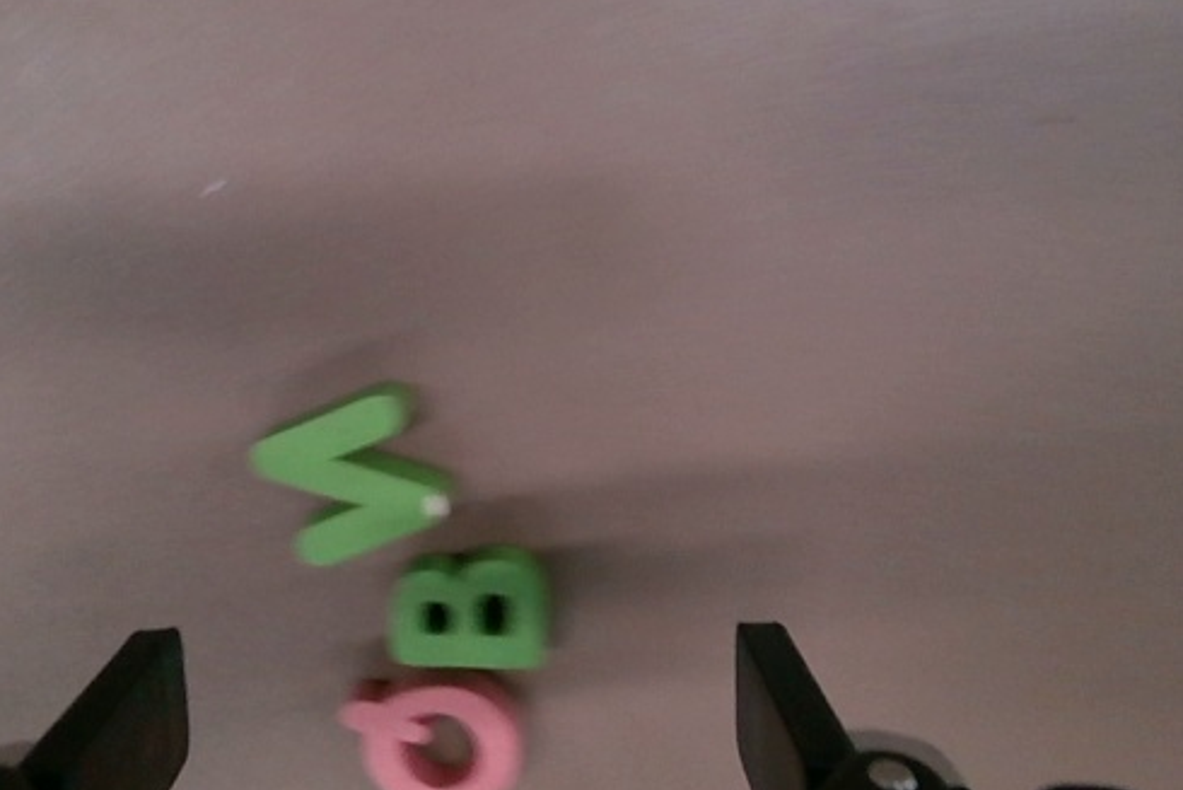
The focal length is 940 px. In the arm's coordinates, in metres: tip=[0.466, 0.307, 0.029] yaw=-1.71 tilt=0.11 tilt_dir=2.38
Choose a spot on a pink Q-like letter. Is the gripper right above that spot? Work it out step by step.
Pink Q-like letter: pixel (389, 713)
Going straight down, the gripper lands at: (476, 565)
Error right in the image ~ -0.019 m
Error up in the image ~ -0.034 m
Image right, in the arm's axes = (cos(yaw), sin(yaw)) = (cos(-1.71), sin(-1.71)) = (-0.139, -0.990)
Image up, in the arm's axes = (-sin(yaw), cos(yaw)) = (0.990, -0.139)
Move = error right * image right + error up * image up = -0.019 * (-0.139, -0.990) + (-0.034) * (0.990, -0.139) = (-0.031, 0.024) m
Goal = tip + move = (0.466, 0.307) + (-0.031, 0.024) = (0.435, 0.331) m
Length of the move = sqrt((-0.031)**2 + 0.024**2) = 0.039 m
Lined up (within 0.02 m)? 0.039 >= 0.02, so no
